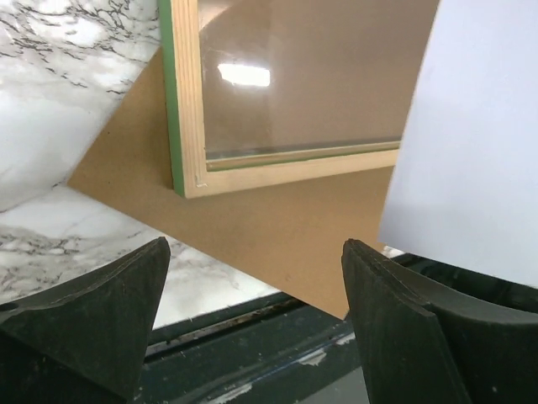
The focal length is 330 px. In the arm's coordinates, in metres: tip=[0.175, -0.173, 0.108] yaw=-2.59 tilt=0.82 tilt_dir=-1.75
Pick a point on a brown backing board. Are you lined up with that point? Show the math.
Brown backing board: at (281, 233)
Where the gripper would land if lowered straight down: (180, 200)
Gap right in the image ≈ 0.085 m
Gap up in the image ≈ -0.043 m
Image right, in the arm's axes = (cos(yaw), sin(yaw)) = (cos(-2.59), sin(-2.59)) = (-0.852, -0.524)
Image up, in the arm's axes = (-sin(yaw), cos(yaw)) = (0.524, -0.852)
Move = gap right × image right + gap up × image up = 0.085 × (-0.852, -0.524) + (-0.043) × (0.524, -0.852) = (-0.095, -0.008) m
New position = tip + move = (0.175, -0.173) + (-0.095, -0.008) = (0.080, -0.181) m
Distance to move = √((-0.095)² + (-0.008)²) = 0.095 m
Lined up (within 0.02 m)? 0.095 ≥ 0.02, so no
